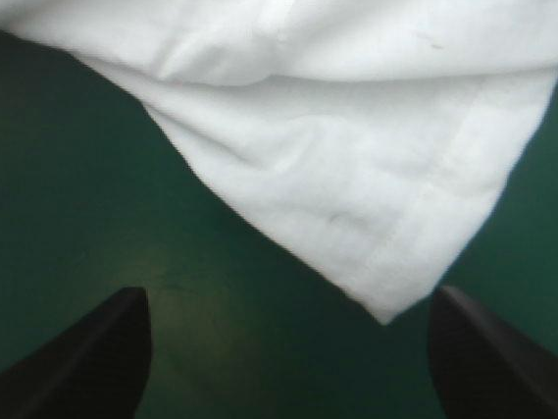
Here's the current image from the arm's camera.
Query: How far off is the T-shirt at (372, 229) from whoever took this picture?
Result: 14.2 cm.
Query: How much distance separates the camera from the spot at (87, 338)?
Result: 9.2 cm.
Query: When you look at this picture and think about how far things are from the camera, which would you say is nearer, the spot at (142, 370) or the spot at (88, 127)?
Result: The spot at (142, 370).
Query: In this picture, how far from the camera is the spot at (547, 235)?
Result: 15.2 cm.
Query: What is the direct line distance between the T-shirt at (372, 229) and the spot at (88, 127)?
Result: 9.1 cm.
